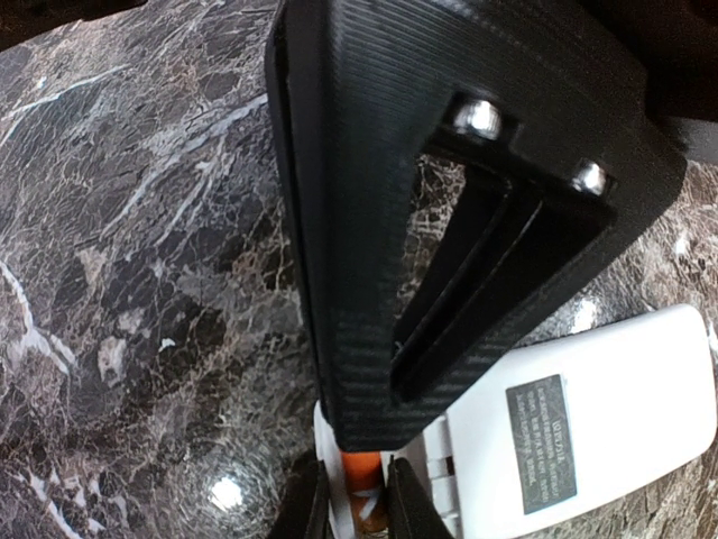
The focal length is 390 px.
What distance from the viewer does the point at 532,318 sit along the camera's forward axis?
6.2cm

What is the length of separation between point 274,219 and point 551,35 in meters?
0.10

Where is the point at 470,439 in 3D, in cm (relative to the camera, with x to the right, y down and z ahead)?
(3.1, 4.3, 8.9)

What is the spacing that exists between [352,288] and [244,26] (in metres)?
0.16

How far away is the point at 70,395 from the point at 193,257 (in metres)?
0.07

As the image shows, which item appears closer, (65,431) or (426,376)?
(426,376)

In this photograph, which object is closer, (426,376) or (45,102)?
(426,376)

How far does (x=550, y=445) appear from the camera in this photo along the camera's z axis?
8.7 centimetres

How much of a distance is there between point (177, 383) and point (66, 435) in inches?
2.08

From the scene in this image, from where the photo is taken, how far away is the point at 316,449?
96 mm

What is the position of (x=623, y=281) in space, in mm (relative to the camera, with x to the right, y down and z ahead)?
(101, 4, 117)

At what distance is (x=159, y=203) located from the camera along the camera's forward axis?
0.408ft

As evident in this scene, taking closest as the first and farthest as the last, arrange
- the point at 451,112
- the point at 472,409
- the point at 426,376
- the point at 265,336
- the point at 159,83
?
the point at 451,112
the point at 426,376
the point at 472,409
the point at 265,336
the point at 159,83

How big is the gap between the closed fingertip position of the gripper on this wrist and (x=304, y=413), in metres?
0.03

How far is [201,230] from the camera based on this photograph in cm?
12.2

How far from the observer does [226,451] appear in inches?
4.10

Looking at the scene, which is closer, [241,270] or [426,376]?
[426,376]

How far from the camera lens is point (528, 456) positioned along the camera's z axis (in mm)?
87

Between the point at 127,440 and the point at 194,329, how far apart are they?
4.6 cm

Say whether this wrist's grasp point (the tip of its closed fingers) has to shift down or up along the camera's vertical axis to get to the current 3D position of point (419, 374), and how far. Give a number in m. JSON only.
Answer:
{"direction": "up", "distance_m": 0.035}

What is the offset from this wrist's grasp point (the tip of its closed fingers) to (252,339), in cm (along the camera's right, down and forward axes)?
(-3.2, -3.3, 2.0)

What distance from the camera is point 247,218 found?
123 mm

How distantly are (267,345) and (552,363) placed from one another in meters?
0.08

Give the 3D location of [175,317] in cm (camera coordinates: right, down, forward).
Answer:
(-5.6, 1.5, 11.4)

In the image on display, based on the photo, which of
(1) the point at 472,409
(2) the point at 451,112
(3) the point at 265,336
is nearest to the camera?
(2) the point at 451,112

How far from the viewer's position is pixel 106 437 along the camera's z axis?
0.10 meters

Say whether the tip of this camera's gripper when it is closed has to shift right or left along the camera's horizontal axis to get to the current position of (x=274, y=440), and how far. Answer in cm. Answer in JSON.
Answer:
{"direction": "left", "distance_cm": 2.5}
